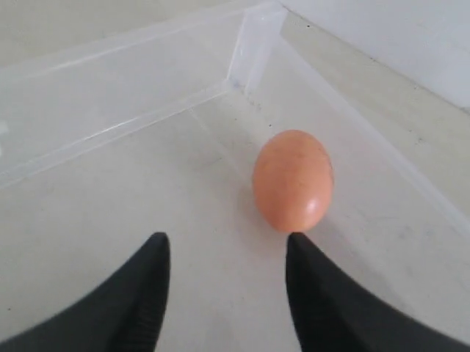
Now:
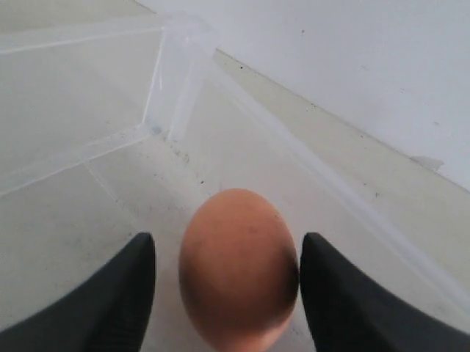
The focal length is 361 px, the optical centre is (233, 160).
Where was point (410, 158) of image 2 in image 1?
[460, 109]
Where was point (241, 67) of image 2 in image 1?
[308, 26]
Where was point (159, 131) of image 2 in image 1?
[239, 86]
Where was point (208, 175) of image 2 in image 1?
[275, 120]
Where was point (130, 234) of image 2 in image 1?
[220, 158]
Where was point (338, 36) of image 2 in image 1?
out of view
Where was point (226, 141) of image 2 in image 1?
[291, 93]
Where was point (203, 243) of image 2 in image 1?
[268, 162]
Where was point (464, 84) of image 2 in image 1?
out of view
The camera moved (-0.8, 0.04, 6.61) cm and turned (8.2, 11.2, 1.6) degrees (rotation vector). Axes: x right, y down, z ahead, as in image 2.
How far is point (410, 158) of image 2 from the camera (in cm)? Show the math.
In image 1: (460, 109)
Lens distortion: small
Without the rotation = (460, 109) rotated by (-8.2, -11.2, -1.6) degrees = (369, 159)
Shift in x = 369 - 410 = -41 px
Pixels from centre = 369 - 233 = 136 px
Depth = (focal length · move right - pixels from centre · move ahead) / shift = (361 · (-0.8) - 136 · 6.61) / (-41) = (-288.8 - 898.96) / (-41) = -1187.76 / (-41) = 29.0 cm
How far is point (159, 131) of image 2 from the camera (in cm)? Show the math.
In image 1: (239, 86)
Lens distortion: small
Without the rotation = (239, 86) rotated by (-8.2, -11.2, -1.6) degrees = (167, 139)
Shift in x = 167 - 159 = 8 px, too small to triangulate
Estimated depth ≈ 21.1 cm
